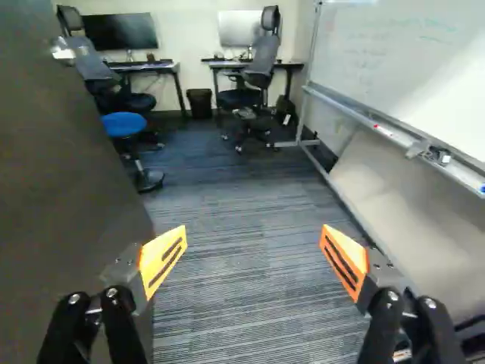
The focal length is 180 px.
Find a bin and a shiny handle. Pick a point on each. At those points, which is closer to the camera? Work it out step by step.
Bin: at (201, 102), depth ≈ 271.3 cm
Shiny handle: at (62, 51), depth ≈ 52.9 cm
Comparison: 52.9 < 271.3
Closer to the camera: shiny handle
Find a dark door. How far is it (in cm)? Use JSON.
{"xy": [65, 190], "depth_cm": 44.2}
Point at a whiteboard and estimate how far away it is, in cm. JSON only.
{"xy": [410, 68], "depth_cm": 75.1}
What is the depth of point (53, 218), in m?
0.383
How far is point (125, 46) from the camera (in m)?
2.214
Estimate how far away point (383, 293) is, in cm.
10.4
